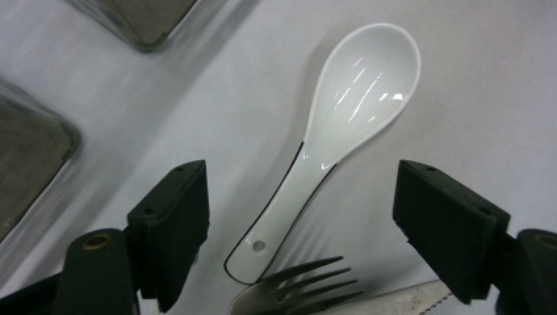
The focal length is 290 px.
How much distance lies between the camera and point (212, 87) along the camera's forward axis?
141mm

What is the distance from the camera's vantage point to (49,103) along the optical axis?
13.3cm

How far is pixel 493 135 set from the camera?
0.495 ft

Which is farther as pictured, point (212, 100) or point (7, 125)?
point (212, 100)

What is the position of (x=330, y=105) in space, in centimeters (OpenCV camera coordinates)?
(2.5, -2.5, 13.9)

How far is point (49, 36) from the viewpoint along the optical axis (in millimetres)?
137

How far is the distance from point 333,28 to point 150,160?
0.115 m

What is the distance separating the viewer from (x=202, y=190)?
9.1 cm

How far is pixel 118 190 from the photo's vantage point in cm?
13.2

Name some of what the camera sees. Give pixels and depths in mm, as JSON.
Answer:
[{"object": "metal fork", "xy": [252, 299], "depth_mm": 129}, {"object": "serrated knife", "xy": [401, 298], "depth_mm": 132}, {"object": "white ceramic spoon", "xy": [338, 129], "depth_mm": 140}]

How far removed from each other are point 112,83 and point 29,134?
0.045m

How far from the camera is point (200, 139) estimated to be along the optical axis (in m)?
0.138

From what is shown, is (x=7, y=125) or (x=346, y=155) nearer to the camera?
(x=7, y=125)

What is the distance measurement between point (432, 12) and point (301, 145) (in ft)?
0.353

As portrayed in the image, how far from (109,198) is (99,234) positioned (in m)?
0.076

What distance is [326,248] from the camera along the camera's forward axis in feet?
0.450

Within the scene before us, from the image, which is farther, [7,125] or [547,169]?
[547,169]

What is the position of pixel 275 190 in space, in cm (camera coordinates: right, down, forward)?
(-0.2, 1.6, 13.8)
